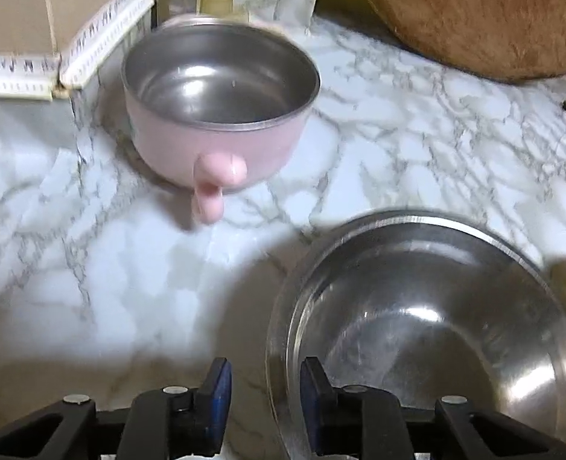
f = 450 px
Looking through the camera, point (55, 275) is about 24.3cm away.
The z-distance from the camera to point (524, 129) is 44.5cm.
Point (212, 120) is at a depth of 31.6cm.
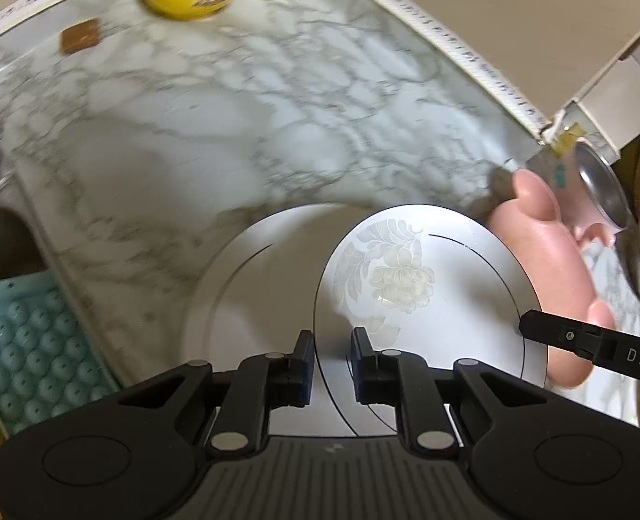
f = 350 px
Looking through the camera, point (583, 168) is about 36.9cm away.
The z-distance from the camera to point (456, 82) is 36.6cm.
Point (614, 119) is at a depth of 40.8cm.
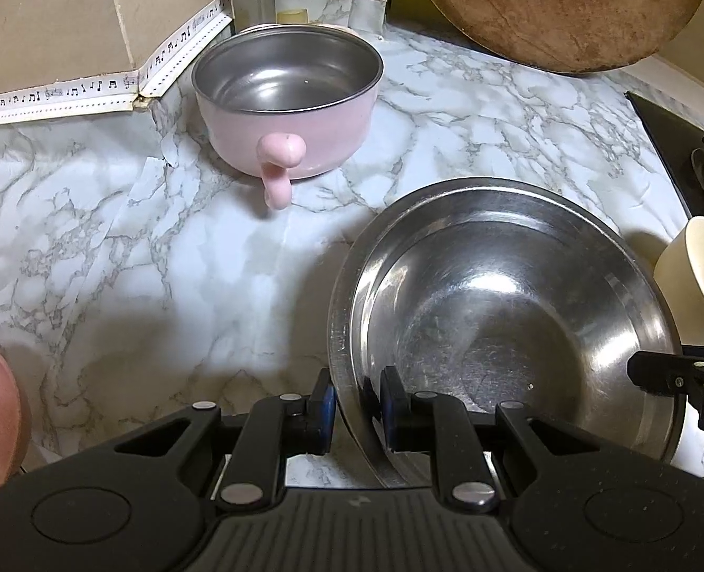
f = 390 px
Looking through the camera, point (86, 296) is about 21.2cm away.
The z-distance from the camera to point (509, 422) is 8.4cm.
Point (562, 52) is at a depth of 37.1cm.
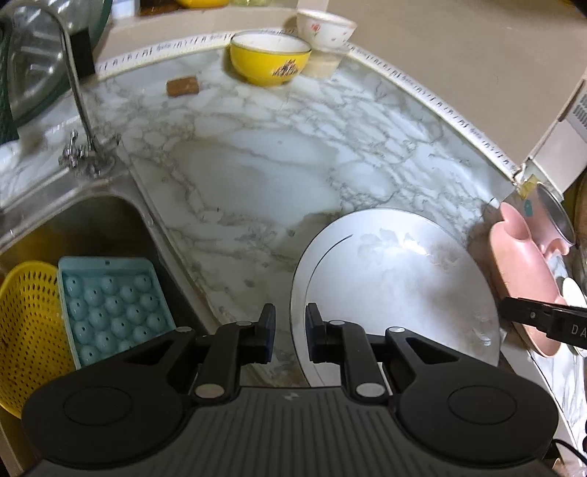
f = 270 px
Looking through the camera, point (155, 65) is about 32.1cm away.
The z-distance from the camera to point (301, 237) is 25.9cm.
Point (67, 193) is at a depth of 25.7cm.
